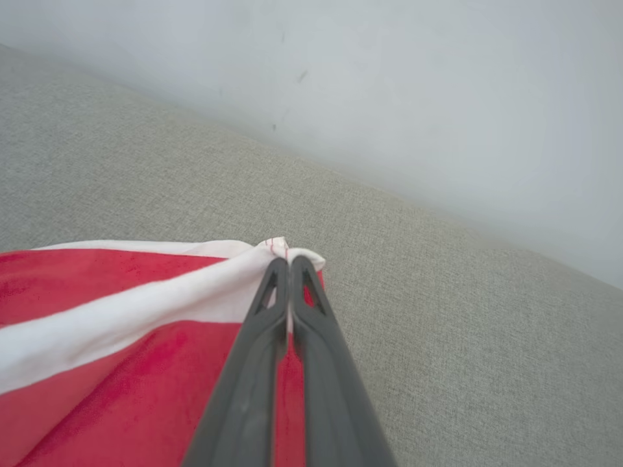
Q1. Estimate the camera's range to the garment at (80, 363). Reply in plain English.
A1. The garment at (80, 363) lies at roughly 16.6 cm from the camera.

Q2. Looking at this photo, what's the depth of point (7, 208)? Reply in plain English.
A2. Point (7, 208) is at a depth of 21.8 cm.

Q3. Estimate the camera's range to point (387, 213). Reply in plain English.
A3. Point (387, 213) lies at roughly 30.0 cm from the camera.

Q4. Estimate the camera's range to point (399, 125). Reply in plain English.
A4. The estimated depth of point (399, 125) from the camera is 42.4 cm.

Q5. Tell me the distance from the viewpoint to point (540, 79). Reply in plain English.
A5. The z-distance from the camera to point (540, 79) is 33.7 cm.

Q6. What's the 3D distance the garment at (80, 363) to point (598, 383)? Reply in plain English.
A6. Taking depth into account, the garment at (80, 363) and point (598, 383) are 36.7 cm apart.

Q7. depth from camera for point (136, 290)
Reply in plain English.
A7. The camera sees point (136, 290) at a depth of 18.5 cm.

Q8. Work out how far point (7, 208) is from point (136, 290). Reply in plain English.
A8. The estimated distance from point (136, 290) to point (7, 208) is 13.2 cm.

